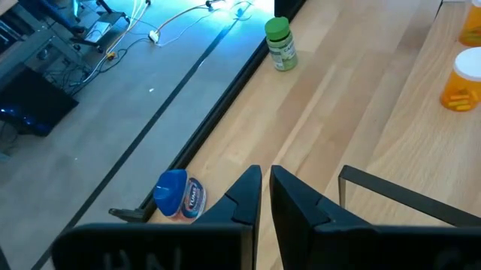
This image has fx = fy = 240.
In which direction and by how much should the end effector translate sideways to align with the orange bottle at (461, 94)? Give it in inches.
About 10.0 in to the right.
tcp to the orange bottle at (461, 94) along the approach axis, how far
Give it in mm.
195 mm along the approach axis.
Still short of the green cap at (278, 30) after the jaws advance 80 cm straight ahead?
No
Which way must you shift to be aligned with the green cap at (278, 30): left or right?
Right.
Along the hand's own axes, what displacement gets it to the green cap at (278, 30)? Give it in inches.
Move the gripper 2.0 in to the right, 3.4 in up and 14.7 in forward.
